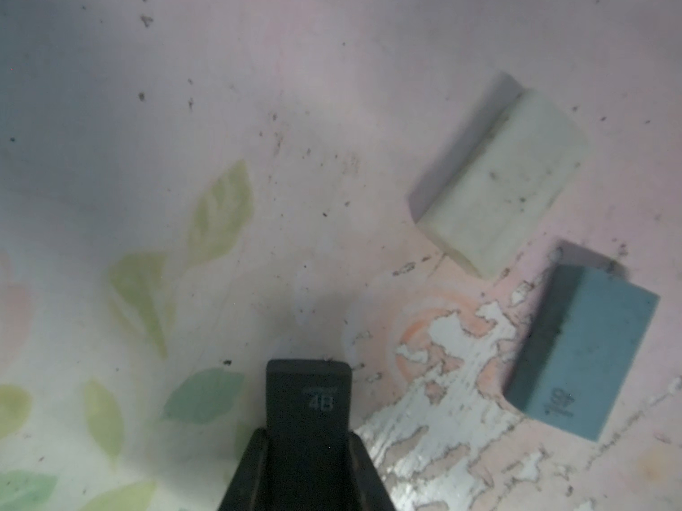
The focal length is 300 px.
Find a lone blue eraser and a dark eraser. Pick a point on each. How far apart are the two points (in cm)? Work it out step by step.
Lone blue eraser: at (581, 359), depth ≈ 8.5 cm
Dark eraser: at (308, 392), depth ≈ 8.6 cm
Offset across the image ≈ 7.8 cm
Depth offset = 8.6 - 8.5 = 0.1 cm
Straight-line distance = √(offset across the image² + depth offset²) = √(7.8² + 0.1²) = 7.8 cm
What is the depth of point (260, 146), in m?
0.09
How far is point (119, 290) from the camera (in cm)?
9.1
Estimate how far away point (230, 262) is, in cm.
9.1
